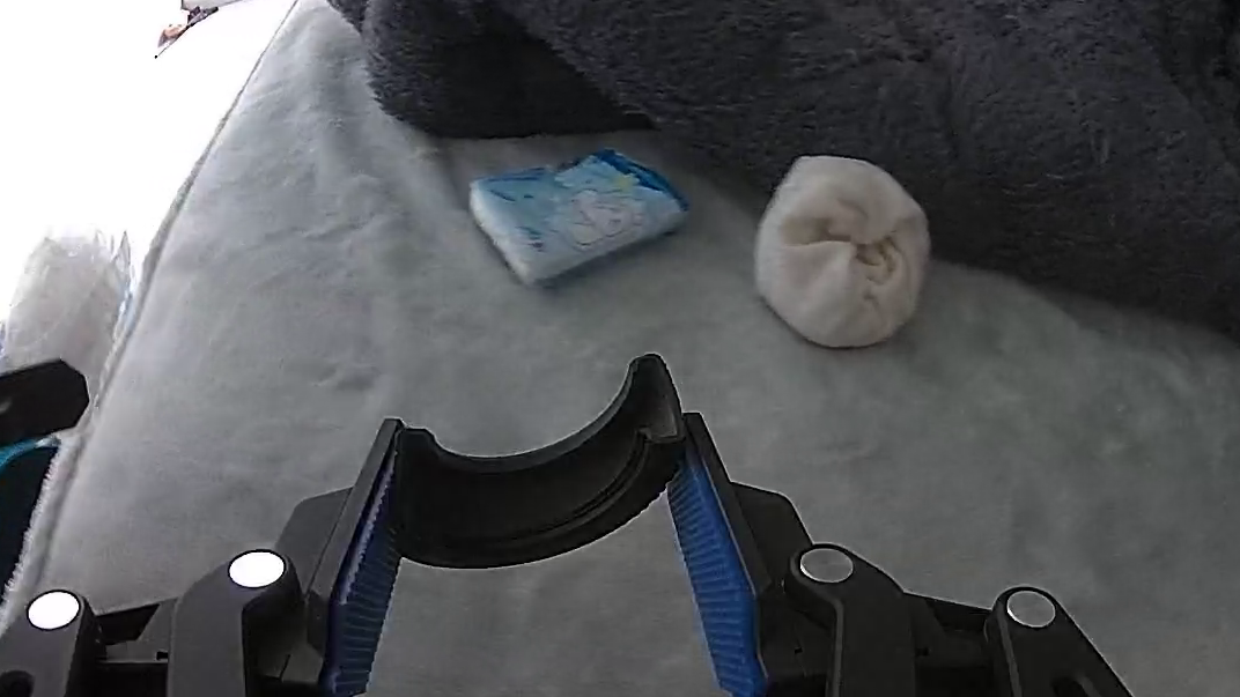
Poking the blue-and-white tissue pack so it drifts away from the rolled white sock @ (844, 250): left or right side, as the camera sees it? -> right
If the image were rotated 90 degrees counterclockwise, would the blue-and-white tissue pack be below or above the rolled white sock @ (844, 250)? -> below
